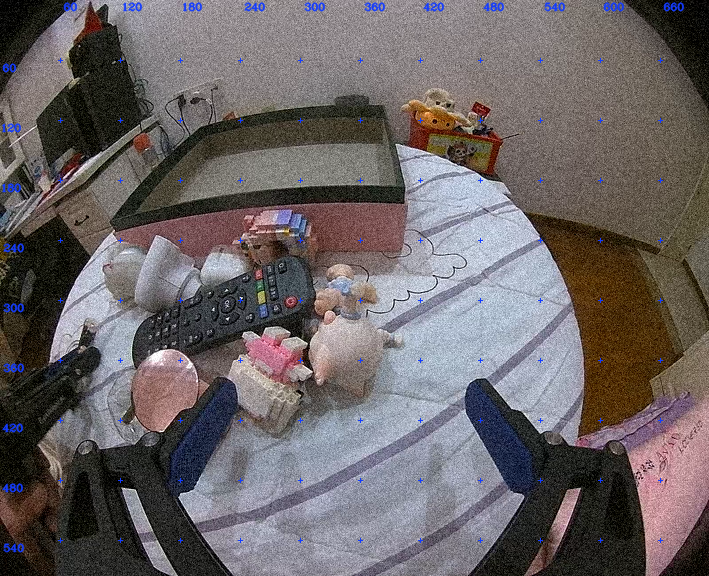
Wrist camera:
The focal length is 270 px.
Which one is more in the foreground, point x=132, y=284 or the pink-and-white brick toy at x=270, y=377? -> pink-and-white brick toy at x=270, y=377
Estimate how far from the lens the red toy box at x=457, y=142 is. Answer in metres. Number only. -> 0.799
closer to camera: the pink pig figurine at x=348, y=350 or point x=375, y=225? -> pink pig figurine at x=348, y=350
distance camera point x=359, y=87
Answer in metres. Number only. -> 0.833
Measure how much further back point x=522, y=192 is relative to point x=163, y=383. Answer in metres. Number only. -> 1.062
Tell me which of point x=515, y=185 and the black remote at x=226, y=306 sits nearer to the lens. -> black remote at x=226, y=306
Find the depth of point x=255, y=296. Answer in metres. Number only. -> 0.158
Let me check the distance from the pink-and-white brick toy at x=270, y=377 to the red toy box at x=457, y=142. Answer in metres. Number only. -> 1.000
